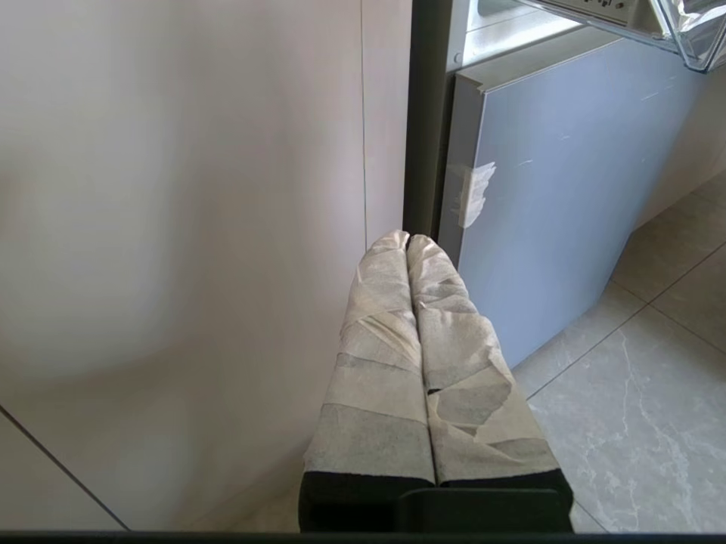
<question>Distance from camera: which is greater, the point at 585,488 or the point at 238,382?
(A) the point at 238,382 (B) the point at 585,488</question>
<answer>(B)</answer>
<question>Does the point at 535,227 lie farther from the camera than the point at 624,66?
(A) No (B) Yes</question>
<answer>(B)</answer>
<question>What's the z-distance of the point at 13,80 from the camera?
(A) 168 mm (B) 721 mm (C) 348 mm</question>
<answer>(C)</answer>
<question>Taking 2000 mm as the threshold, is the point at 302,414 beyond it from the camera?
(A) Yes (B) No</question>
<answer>(B)</answer>
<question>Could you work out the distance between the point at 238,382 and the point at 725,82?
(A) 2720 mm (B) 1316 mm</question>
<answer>(B)</answer>
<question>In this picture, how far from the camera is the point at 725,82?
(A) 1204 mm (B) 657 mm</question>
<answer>(A)</answer>
